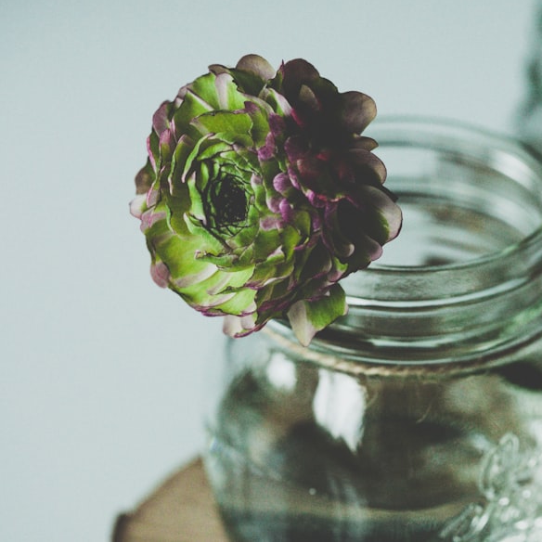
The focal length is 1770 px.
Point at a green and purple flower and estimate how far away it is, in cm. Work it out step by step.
Location: (264, 194)
Endpoints: (253, 55), (270, 319)
Size in the image = √((270 − 253)² + (319 − 55)²) = 265 px
True size ≈ 6.4 cm
Depth = focal length × true size ÷ size in the image = 1770 × 6.4 ÷ 265 = 42.7 cm
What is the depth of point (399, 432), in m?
0.46
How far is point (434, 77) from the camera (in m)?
0.74
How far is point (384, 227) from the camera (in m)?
0.43
